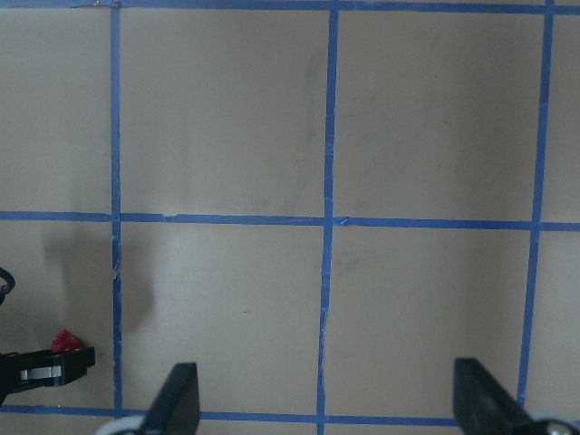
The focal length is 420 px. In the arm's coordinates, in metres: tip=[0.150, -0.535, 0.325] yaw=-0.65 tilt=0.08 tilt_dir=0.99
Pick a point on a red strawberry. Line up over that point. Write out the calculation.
Red strawberry: at (65, 342)
Going straight down, the gripper lands at: (307, 262)
Gap right in the picture ≈ -0.276 m
Gap up in the picture ≈ -0.083 m
Picture right, in the arm's axes = (cos(yaw), sin(yaw)) = (cos(-0.65), sin(-0.65)) = (0.796, -0.605)
Picture up, in the arm's axes = (-sin(yaw), cos(yaw)) = (0.605, 0.796)
Move = gap right × picture right + gap up × picture up = -0.276 × (0.796, -0.605) + (-0.083) × (0.605, 0.796) = (-0.270, 0.101) m
New position = tip + move = (0.150, -0.535) + (-0.270, 0.101) = (-0.120, -0.434) m
Distance to move = √((-0.270)² + 0.101²) = 0.288 m
Lined up already (within 0.02 m)? 0.288 ≥ 0.02, so no
